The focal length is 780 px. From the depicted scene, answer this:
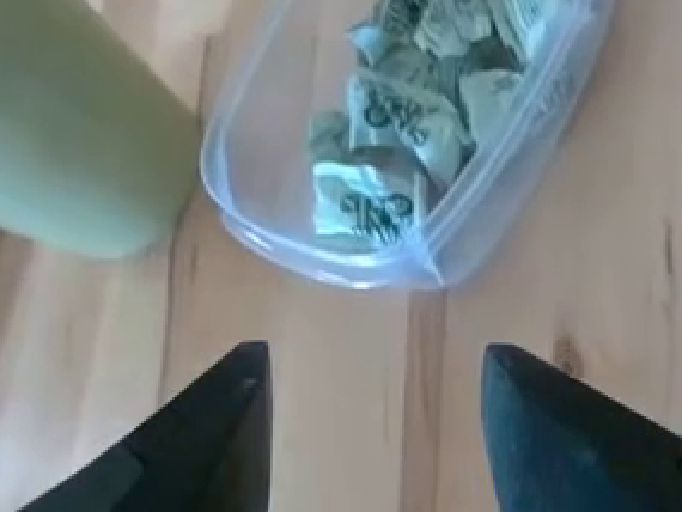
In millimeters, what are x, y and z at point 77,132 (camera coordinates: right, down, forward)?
(-87, -41, 251)

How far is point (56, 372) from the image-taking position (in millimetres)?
305

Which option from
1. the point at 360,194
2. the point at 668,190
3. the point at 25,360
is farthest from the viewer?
the point at 25,360

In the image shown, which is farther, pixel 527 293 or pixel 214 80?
pixel 214 80

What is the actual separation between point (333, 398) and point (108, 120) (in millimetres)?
120

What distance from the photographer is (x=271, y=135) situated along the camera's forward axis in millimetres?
266

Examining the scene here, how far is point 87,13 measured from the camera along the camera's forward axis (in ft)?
0.851

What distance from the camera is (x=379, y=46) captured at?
26.0 centimetres

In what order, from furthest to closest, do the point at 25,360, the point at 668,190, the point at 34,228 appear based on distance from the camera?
the point at 25,360, the point at 34,228, the point at 668,190

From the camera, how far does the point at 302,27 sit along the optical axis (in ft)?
0.863

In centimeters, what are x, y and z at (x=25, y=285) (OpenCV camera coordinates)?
(-13.8, 1.3, 33.3)

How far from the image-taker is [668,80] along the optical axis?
0.228m

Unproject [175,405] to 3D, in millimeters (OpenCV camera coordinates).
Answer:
(-18, 16, 84)

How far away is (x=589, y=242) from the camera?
22.2 centimetres

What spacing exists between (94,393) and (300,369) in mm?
91

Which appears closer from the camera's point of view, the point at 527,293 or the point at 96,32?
the point at 527,293

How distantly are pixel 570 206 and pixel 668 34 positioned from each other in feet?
0.197

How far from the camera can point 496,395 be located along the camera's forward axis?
3.94 inches

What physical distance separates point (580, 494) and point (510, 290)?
0.154 m

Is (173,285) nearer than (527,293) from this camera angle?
No

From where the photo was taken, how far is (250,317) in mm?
270

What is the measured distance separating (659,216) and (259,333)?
0.429 ft

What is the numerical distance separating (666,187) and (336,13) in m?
0.130
